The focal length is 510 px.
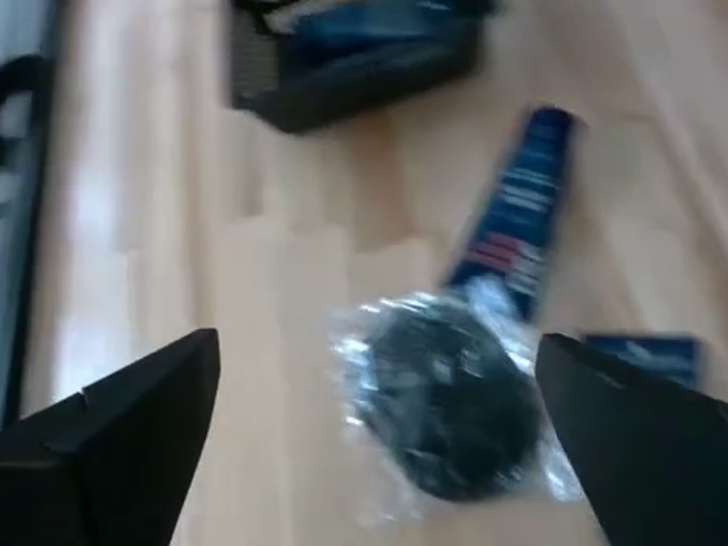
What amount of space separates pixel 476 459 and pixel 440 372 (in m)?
0.041

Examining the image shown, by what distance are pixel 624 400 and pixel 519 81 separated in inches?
10.05

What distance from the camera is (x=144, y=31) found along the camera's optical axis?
421 millimetres

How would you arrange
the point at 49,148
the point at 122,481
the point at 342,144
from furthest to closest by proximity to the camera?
the point at 49,148, the point at 342,144, the point at 122,481

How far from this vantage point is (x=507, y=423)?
22.5 cm

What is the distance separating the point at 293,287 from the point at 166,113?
0.627ft

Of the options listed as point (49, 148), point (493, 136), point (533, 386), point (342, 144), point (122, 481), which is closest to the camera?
point (122, 481)

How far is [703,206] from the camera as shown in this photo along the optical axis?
0.243 m

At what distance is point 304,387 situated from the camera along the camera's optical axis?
0.268 meters

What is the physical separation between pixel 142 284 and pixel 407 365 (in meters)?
0.189

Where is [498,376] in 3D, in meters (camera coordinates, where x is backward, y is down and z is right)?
(-0.231, 0.047, 0.060)

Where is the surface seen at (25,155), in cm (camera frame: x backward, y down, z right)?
(-38.8, -9.5, -27.2)

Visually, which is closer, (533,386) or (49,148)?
(533,386)

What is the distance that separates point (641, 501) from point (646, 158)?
0.740 ft

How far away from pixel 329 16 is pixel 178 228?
0.558ft

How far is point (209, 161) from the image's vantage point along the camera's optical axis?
1.134 ft

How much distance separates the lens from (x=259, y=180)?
326 mm

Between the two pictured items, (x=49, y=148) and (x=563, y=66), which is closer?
(x=563, y=66)

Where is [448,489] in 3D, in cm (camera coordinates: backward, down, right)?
(-23.0, 9.8, 3.8)

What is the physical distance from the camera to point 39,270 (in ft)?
1.173

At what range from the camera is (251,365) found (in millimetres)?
282

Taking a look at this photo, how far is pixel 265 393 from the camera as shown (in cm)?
27.3
